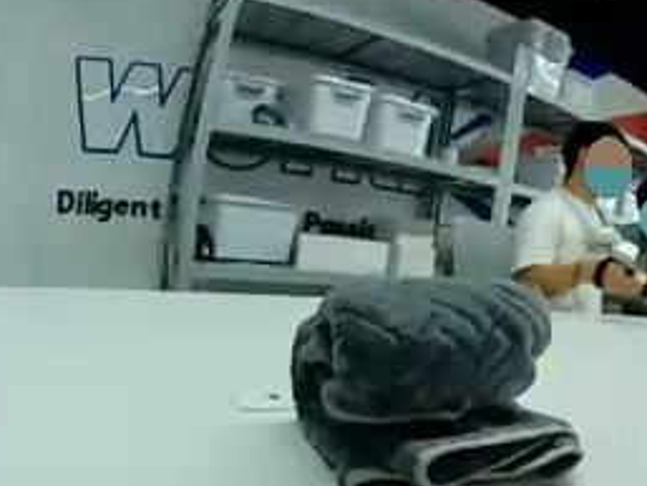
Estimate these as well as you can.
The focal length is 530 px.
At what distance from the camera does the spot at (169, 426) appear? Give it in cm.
31.7 cm.
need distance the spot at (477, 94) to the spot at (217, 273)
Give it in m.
1.855 m.
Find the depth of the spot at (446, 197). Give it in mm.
3149 mm.
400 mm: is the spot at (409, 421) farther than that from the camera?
No.
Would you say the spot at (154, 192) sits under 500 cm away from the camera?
Yes.
